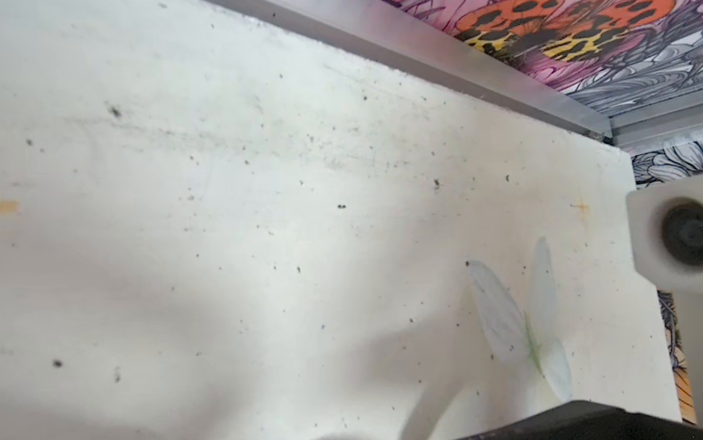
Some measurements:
Input: The spot at pixel (301, 429) nearer to the lens than the spot at pixel (406, 323)?
Output: Yep
